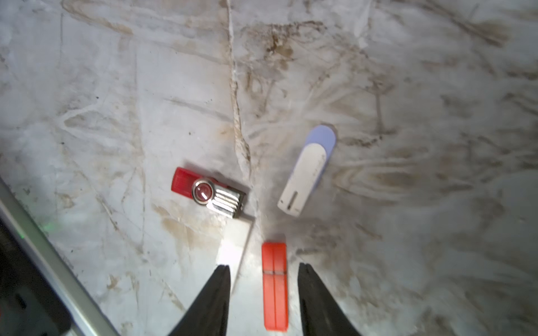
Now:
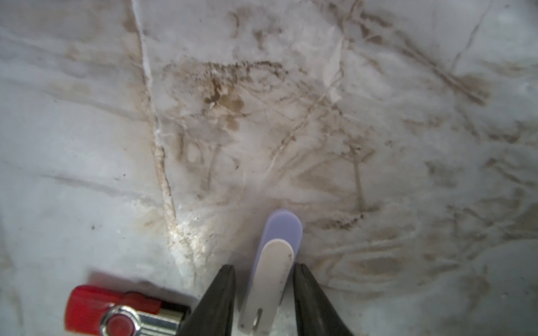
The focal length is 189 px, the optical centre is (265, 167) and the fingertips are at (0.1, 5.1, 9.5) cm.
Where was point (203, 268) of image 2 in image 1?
[256, 167]
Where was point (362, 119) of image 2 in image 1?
[384, 61]
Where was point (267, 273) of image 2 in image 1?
[304, 167]
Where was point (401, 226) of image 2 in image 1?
[415, 148]
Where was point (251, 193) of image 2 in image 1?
[294, 115]
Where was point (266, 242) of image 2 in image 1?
[306, 144]
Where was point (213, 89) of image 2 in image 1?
[272, 42]
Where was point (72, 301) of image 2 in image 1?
[176, 173]
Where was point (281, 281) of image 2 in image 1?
[314, 174]
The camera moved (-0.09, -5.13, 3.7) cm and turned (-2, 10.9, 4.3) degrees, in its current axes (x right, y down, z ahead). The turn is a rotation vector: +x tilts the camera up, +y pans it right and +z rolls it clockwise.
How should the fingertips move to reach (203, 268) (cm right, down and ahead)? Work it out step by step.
Same point in image 1: (256, 167)
Lens distortion: small
Corrected for the turn = (256, 167) rotated by (2, -10.9, -4.3) degrees = (219, 162)
Parallax in y = 162 − 268 = -106 px
Pixels from centre = 162 − 167 = -5 px
Depth = (focal length × move down − pixels from centre × move ahead) ÷ parallax = (189 × (-5.13) − (-5) × 3.7) ÷ (-106) = (-969.57 − (-18.5)) ÷ (-106) = -951.07 ÷ (-106) = 9.0 cm
Right of the camera ≈ -3.0 cm
Down from the camera ≈ 4.5 cm
Offset = (right, down, depth) − fingertips = (-3.0, 4.5, 9.0) − (0.1, 5.1, 9.5) = (-3.1, -0.6, -0.5) cm
Would closing now pinch that exact spot? maybe
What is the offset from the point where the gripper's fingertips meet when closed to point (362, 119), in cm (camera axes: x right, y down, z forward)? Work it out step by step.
Same point in image 1: (384, 61)
Lens distortion: small, but non-square pixels can throw off triangulation
Depth by eye ≈ 9.6 cm
Right of the camera ≈ 4.9 cm
Down from the camera ≈ -2.2 cm
Offset = (right, down, depth) − fingertips = (4.9, -2.2, 9.6) − (0.1, 5.1, 9.5) = (4.8, -7.3, 0.1) cm
Would closing now pinch that exact spot? no
